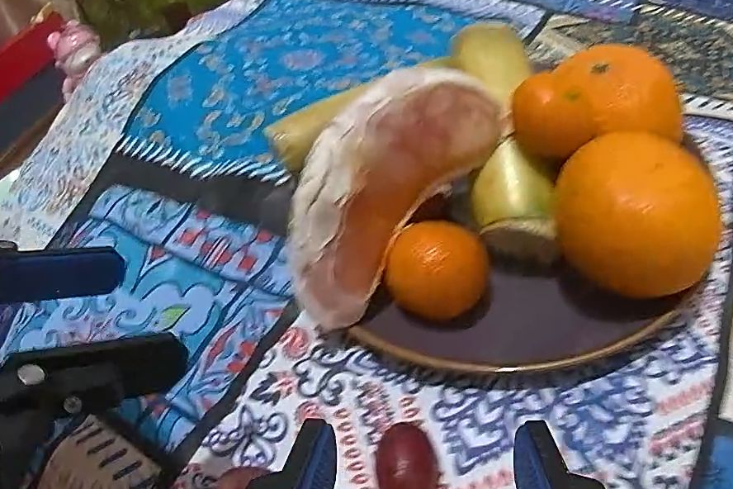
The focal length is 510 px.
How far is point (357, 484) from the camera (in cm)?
16.4
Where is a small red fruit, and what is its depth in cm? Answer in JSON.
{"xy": [405, 457], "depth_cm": 15.4}
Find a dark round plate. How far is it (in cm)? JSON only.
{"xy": [534, 322], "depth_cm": 18.7}
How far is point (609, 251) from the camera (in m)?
0.16
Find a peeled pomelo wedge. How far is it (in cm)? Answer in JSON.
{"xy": [419, 129], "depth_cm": 17.5}
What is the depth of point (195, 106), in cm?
31.6
